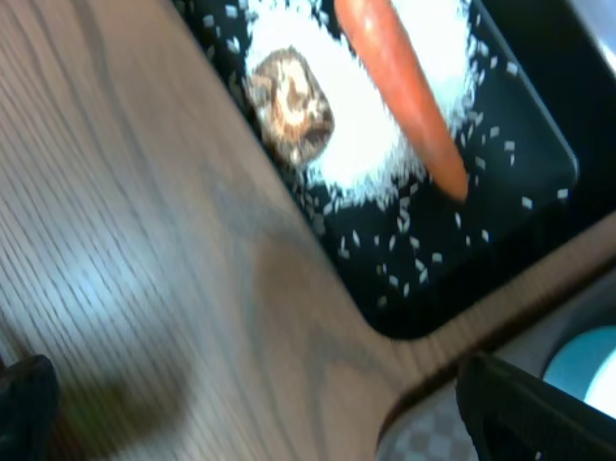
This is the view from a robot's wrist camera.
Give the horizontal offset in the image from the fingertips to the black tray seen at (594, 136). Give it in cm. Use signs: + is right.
+19.8
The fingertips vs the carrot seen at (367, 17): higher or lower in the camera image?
lower
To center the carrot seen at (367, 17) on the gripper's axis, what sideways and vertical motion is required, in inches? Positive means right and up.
(+2.4, +2.9)
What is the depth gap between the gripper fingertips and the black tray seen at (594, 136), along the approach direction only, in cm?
17.4
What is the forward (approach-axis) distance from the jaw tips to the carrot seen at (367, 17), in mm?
184
